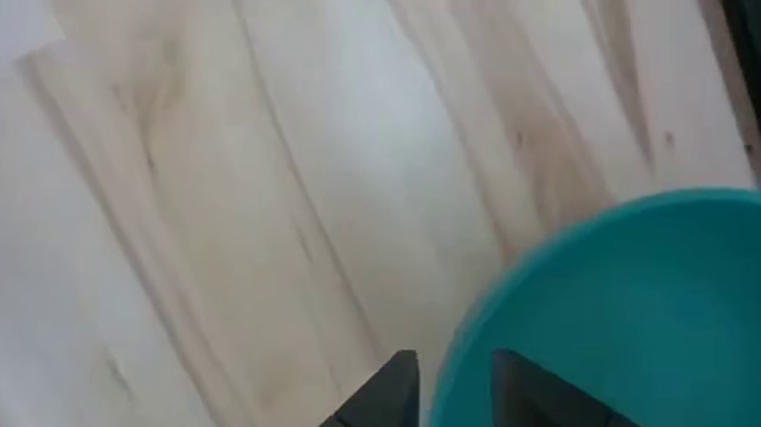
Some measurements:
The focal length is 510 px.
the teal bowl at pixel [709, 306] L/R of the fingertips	Right.
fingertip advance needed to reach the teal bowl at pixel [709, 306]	0.071 m.
